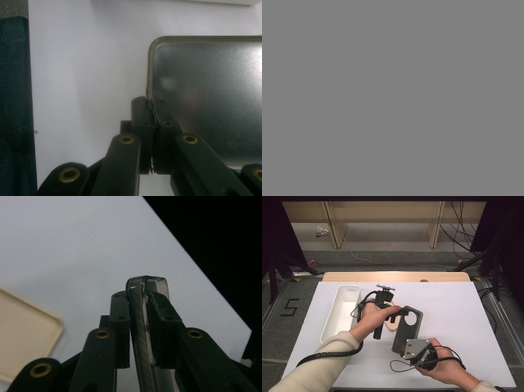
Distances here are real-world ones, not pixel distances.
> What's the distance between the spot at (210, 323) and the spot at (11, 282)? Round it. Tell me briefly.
36 cm or so.
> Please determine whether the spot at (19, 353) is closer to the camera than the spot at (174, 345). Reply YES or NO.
NO
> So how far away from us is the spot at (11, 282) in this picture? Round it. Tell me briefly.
21 cm from the camera.
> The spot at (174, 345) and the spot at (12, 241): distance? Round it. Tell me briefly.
It's about 25 cm.
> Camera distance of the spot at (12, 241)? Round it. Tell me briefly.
Roughly 23 cm.
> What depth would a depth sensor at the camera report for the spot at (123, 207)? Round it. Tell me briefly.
I'd say 39 cm.
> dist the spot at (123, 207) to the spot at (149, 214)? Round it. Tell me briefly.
It comes to 7 cm.
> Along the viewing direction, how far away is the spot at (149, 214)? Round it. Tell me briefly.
The depth is 43 cm.
